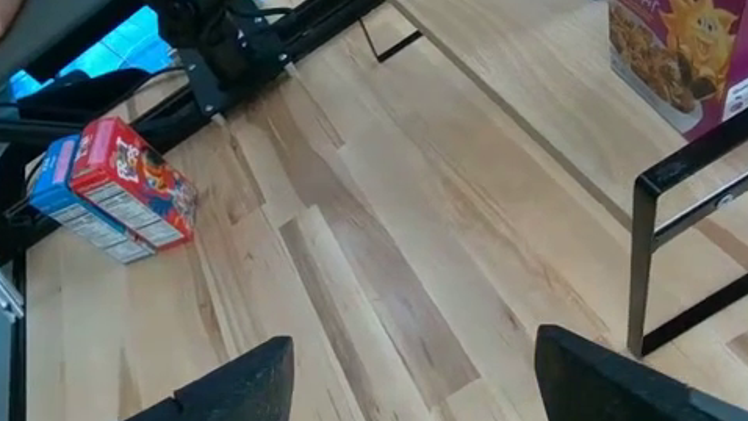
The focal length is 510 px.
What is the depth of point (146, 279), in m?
0.536
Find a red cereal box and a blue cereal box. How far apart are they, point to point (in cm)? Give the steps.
Red cereal box: at (124, 179), depth ~ 46.8 cm
Blue cereal box: at (53, 199), depth ~ 46.6 cm
Offset in the image plane ~ 6.8 cm
Depth offset = 46.8 - 46.6 = 0.2 cm
Total distance = sqrt(offset in the image plane**2 + depth offset**2) = sqrt(6.8**2 + 0.2**2) = 6.8 cm
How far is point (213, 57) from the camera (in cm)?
57.9
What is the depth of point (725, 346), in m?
0.303
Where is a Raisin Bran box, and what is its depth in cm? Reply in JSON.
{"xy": [715, 38], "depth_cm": 16.5}
